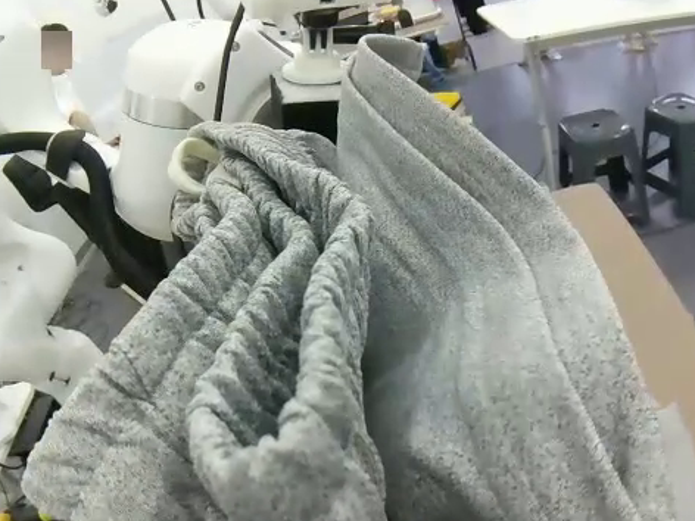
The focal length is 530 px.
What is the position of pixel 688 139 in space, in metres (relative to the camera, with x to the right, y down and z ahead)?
(1.277, -0.482, 1.694)

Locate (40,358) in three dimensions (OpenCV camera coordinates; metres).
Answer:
(-0.434, 0.131, 0.660)

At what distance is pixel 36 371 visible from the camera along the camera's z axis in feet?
2.16

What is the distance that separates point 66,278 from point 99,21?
195.7 cm

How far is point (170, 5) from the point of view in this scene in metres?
2.21

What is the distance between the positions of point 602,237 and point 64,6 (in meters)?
2.54

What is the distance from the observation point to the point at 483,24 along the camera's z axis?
441.1cm

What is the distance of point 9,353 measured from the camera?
0.61m

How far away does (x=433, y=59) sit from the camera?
377.1 centimetres

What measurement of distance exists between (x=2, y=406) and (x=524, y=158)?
2503mm

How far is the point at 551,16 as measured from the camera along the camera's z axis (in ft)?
5.17

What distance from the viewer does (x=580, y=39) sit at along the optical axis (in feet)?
4.71

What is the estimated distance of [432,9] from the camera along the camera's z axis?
2051mm

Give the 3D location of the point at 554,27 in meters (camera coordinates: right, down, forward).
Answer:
(0.642, -0.739, 1.480)

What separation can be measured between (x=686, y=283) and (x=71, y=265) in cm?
183.3

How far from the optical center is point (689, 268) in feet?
5.44

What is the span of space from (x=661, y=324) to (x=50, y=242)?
2.717 ft

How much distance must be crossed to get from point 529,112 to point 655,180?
47.84 inches
